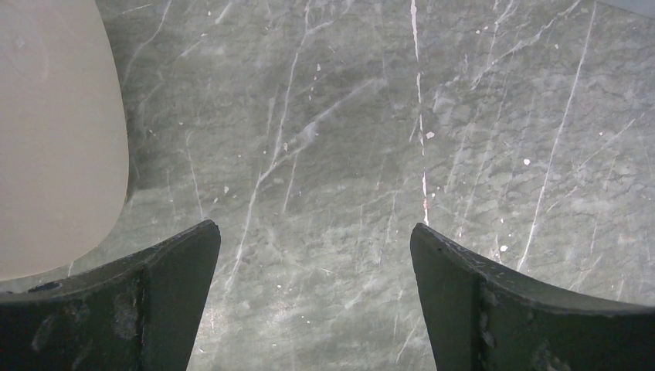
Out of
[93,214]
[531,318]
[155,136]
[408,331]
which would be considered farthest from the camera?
[408,331]

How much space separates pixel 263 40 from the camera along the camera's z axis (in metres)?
0.31

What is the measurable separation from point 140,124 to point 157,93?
0.104 feet

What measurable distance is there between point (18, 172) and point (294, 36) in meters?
0.24

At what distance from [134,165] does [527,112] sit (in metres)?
0.39

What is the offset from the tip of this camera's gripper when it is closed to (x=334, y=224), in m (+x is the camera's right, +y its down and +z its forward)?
(0.013, 0.018, 0.171)

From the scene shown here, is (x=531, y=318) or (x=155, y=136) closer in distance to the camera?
(x=531, y=318)

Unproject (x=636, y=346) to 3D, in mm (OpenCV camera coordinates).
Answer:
(42, 21, 45)

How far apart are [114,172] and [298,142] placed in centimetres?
15.2

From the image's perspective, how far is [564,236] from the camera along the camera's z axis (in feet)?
1.17

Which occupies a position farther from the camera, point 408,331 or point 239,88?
point 408,331

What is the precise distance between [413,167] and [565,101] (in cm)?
19.0

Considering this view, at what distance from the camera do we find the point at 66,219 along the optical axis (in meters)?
0.18

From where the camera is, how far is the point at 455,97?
340 mm

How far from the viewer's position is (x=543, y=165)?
355 millimetres

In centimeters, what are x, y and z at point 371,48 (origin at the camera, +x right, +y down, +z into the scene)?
(4.5, -13.7, 32.7)

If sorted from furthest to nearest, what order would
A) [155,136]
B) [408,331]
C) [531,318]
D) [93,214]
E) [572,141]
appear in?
[572,141] > [408,331] > [155,136] > [93,214] > [531,318]

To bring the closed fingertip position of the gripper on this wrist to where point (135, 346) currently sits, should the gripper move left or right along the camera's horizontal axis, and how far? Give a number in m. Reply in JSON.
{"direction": "left", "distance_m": 0.043}

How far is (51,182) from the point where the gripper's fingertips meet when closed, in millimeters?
137

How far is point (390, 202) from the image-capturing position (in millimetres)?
329

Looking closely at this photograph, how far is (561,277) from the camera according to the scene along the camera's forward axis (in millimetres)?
357

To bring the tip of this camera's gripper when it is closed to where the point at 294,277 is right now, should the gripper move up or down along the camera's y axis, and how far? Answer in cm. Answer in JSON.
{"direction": "down", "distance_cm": 6.7}

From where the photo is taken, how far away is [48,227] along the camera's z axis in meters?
0.16

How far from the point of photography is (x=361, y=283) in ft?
1.06

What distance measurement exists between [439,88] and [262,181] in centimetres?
20.0

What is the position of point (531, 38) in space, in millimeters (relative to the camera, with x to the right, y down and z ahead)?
(220, -160, 354)

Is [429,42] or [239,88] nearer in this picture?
[239,88]
